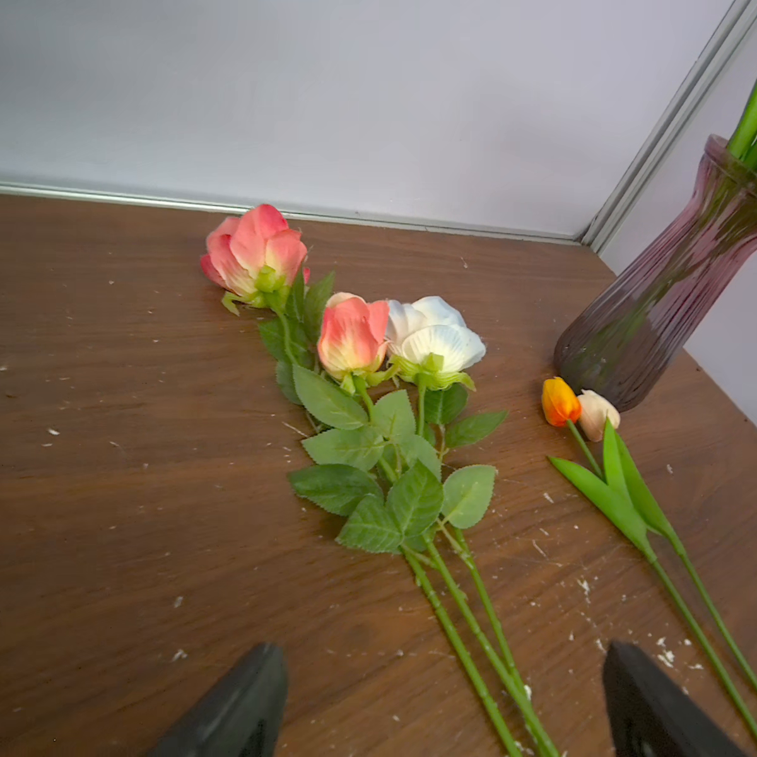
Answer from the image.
1. Lateral offset, tool tip to the plain vase seen at (618, 345)? In inches, please.
Estimate: 6.6 in right.
2. Along the tool's pointing axis, how far past the tip is the plain vase seen at (618, 345)? In inches, please.
Around 12.6 in forward.
